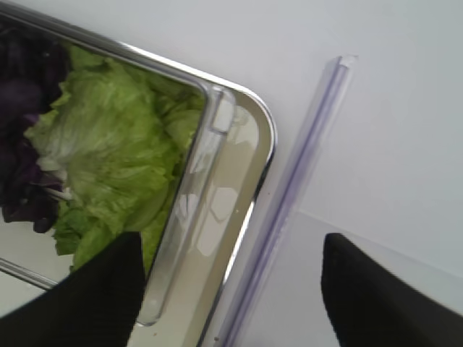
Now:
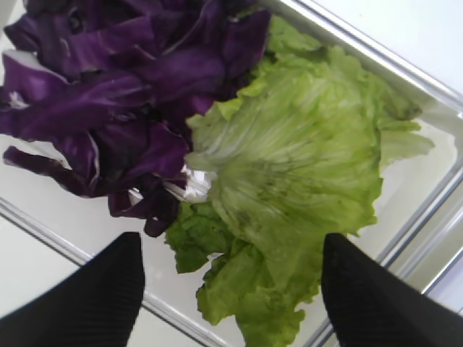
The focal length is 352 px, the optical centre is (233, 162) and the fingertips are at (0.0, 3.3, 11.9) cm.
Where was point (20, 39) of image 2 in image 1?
out of view
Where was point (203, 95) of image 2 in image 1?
[30, 112]
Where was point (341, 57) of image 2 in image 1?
[117, 65]
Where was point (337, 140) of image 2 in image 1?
[137, 125]
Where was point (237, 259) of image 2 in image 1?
[91, 232]
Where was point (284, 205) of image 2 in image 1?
[112, 182]
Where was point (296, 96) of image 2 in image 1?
[98, 99]
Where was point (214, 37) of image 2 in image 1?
[29, 69]
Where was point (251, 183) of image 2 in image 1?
[88, 171]
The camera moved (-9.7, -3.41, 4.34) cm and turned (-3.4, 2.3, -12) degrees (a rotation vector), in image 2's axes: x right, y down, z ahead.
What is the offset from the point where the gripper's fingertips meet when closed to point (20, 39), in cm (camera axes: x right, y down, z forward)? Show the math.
In image 1: out of view, so can't triangulate
Depth ≈ 16.2 cm
Right of the camera = (x − centre x) × depth ÷ focal length = (20 − 233) × 16.2 ÷ 352 = -9.8 cm
Down from the camera = (y − centre y) × depth ÷ focal length = (39 − 162) × 16.2 ÷ 352 = -5.7 cm
Offset = (right, down, depth) − fingertips = (-9.8, -5.7, 16.2) − (0.0, 3.3, 11.9) = (-9.8, -9.0, 4.3) cm
If I closed now, would that point be between the fingertips? no
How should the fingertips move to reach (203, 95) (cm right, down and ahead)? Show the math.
In image 1: (30, 112)
Lens distortion: small
Without the rotation = (30, 112) rotated by (3.4, -2.3, 12) degrees = (26, 45)
Parallax in x = 26 − 203 = -177 px
Pixels from centre = 26 − 233 = -207 px
Depth = (focal length × move right − pixels from centre × move ahead) ÷ parallax = (352 × (-9.7) − (-207) × 4.34) ÷ (-177) = (-3414.4 − (-898.38)) ÷ (-177) = -2516.02 ÷ (-177) = 14.2 cm
Right of the camera = (x − centre x) × depth ÷ focal length = (203 − 233) × 14.2 ÷ 352 = -1.2 cm
Down from the camera = (y − centre y) × depth ÷ focal length = (95 − 162) × 14.2 ÷ 352 = -2.7 cm
Offset = (right, down, depth) − fingertips = (-1.2, -2.7, 14.2) − (0.0, 3.3, 11.9) = (-1.2, -6.0, 2.3) cm
If I closed now, would that point be between the fingertips? no
